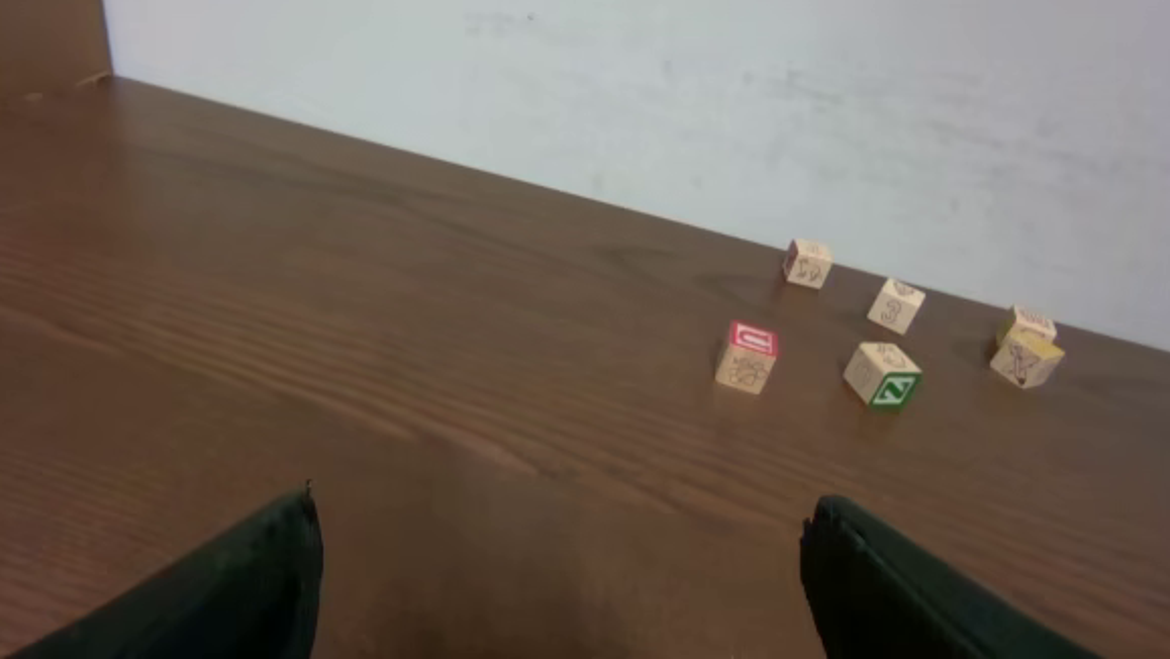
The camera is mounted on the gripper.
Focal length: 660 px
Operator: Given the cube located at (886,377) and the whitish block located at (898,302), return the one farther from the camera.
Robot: The whitish block
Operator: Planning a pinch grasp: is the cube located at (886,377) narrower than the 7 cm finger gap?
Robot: Yes
